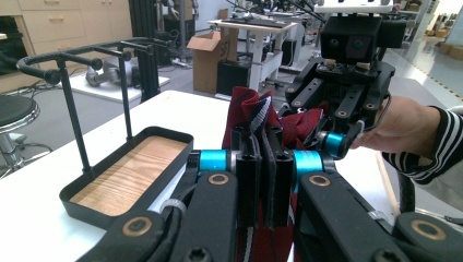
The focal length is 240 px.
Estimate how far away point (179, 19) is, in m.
3.261
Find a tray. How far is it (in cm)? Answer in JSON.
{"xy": [115, 189], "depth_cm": 32.9}
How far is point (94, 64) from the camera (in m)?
0.237
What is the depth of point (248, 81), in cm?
214.2
